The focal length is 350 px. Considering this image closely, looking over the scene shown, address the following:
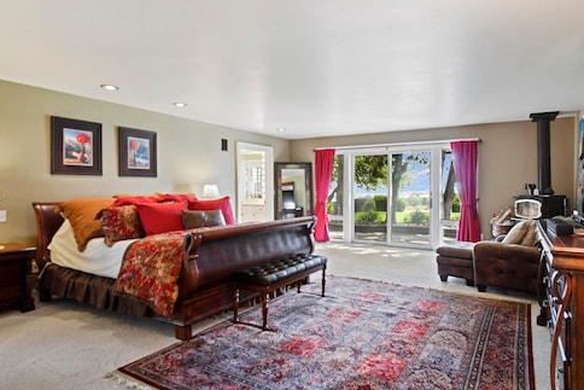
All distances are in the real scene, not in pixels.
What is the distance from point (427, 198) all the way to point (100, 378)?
622 cm

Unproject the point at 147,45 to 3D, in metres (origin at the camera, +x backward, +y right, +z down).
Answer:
(-2.99, -1.16, -1.21)

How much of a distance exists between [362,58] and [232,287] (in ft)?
7.95

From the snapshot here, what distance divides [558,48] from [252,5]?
256 centimetres

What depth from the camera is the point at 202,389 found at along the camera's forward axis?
2.17 meters

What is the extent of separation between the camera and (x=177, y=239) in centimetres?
312

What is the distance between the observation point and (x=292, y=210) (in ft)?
26.7

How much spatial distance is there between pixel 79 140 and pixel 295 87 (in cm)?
280

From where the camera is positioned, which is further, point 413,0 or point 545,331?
point 545,331

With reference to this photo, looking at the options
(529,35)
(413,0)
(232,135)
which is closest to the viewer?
(413,0)

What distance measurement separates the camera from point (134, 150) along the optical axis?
522 cm

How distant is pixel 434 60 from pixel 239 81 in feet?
6.57

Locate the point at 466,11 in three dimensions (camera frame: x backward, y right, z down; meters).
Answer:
(-2.31, 1.16, -1.21)

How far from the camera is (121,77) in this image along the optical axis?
12.7 ft

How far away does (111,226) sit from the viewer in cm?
372

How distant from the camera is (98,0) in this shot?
230 cm

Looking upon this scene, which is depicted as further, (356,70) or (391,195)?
(391,195)

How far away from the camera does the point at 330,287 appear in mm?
4330

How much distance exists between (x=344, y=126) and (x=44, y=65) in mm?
4514

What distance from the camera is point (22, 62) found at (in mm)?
3429

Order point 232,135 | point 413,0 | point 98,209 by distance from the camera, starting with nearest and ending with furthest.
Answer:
point 413,0, point 98,209, point 232,135

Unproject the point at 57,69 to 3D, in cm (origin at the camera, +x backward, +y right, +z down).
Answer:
(-361, -225, -120)

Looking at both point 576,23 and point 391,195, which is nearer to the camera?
point 576,23
